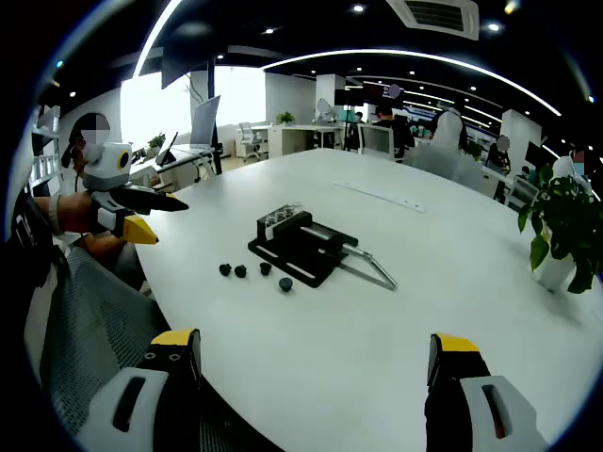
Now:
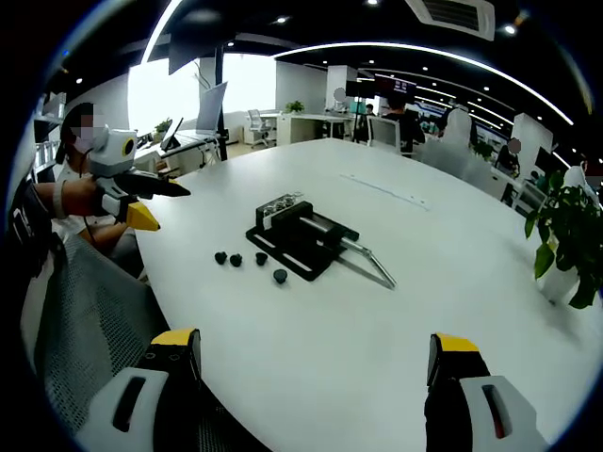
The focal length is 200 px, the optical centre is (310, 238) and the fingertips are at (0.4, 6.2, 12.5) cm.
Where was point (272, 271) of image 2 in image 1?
[277, 279]
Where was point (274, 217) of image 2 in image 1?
[276, 228]
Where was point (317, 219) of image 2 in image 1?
[317, 228]
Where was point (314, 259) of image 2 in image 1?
[316, 266]
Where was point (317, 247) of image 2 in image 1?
[319, 254]
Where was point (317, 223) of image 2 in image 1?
[318, 232]
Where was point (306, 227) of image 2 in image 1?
[308, 236]
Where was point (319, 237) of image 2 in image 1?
[321, 245]
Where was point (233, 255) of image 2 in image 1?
[237, 266]
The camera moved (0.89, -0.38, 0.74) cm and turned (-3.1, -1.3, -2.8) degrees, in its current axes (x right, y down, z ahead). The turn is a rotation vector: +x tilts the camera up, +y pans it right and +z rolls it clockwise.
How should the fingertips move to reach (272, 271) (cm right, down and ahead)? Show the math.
Match in image 1: (277, 279)
Lens distortion: small
Without the rotation = (277, 279) rotated by (3.1, 1.3, 2.8) degrees = (280, 266)
Parallax in x = 280 - 272 = 8 px, too small to triangulate
Depth ≈ 27.1 cm
Right of the camera = (x - centre x) · depth / focal length = (272 - 310) · 27.1 / 200 = -5.1 cm
Down from the camera = (y - centre y) · depth / focal length = (271 - 238) · 27.1 / 200 = 4.5 cm
Offset = (right, down, depth) - fingertips = (-5.1, 4.5, 27.1) - (0.4, 6.2, 12.5) = (-5.5, -1.7, 14.6) cm
Between the fingers? no
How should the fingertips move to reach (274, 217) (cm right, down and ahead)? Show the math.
Match in image 1: (276, 228)
Lens distortion: small
Without the rotation = (276, 228) rotated by (3.1, 1.3, 2.8) degrees = (281, 216)
Parallax in x = 281 - 274 = 7 px, too small to triangulate
Depth ≈ 30.4 cm
Right of the camera = (x - centre x) · depth / focal length = (274 - 310) · 30.4 / 200 = -5.5 cm
Down from the camera = (y - centre y) · depth / focal length = (217 - 238) · 30.4 / 200 = -3.2 cm
Offset = (right, down, depth) - fingertips = (-5.5, -3.2, 30.4) - (0.4, 6.2, 12.5) = (-5.9, -9.4, 17.9) cm
Between the fingers? no
